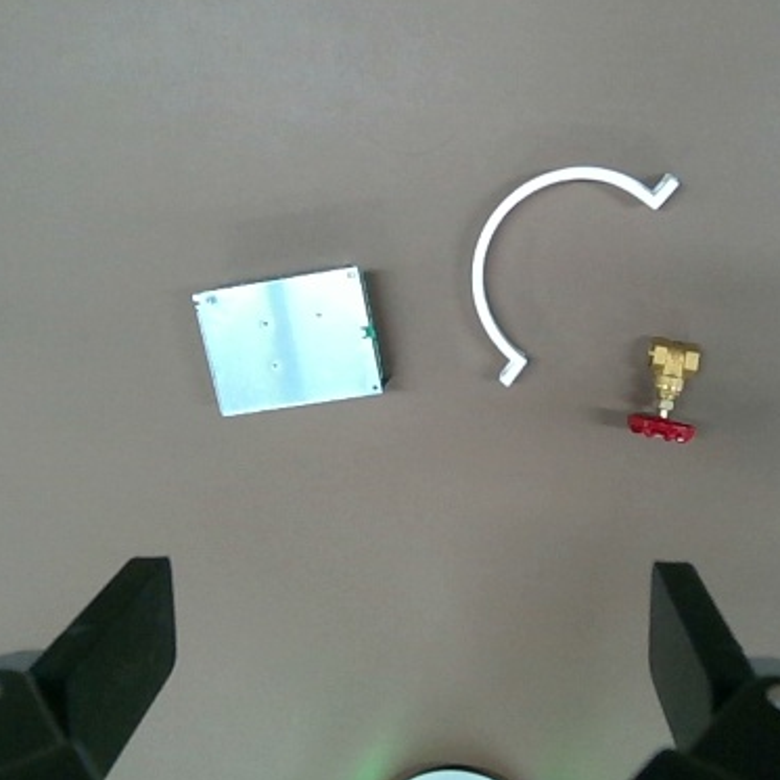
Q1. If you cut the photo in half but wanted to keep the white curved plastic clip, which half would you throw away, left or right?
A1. left

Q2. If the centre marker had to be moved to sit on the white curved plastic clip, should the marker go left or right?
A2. right

